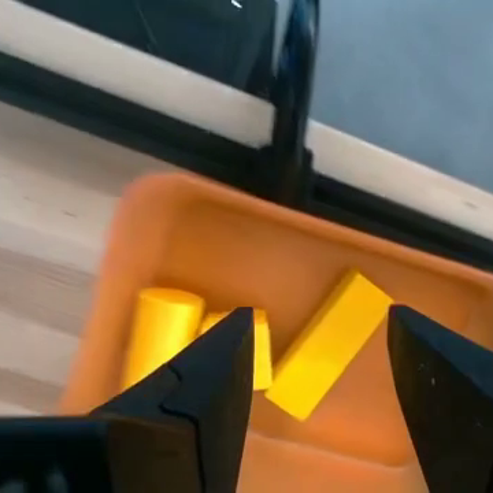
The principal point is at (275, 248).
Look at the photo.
> Determine the vector, in millimeters, from the camera's origin to the small yellow bar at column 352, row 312, with components along x right, y down, z forward.
[34, 32, 222]
